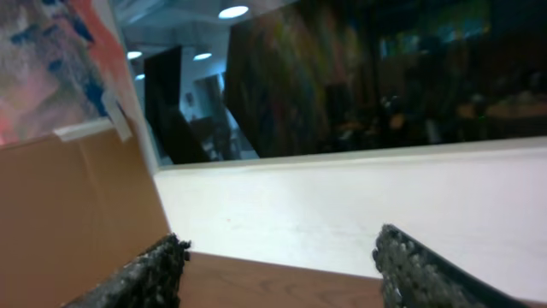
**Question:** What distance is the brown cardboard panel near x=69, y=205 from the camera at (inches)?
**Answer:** Somewhere near 34.8 inches.

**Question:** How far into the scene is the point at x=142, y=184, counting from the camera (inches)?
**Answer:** 43.7 inches from the camera.

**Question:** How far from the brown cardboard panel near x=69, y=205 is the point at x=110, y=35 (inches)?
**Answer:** Roughly 24.9 inches in a straight line.

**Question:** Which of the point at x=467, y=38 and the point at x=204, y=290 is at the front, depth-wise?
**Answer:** The point at x=467, y=38 is nearer the lens.

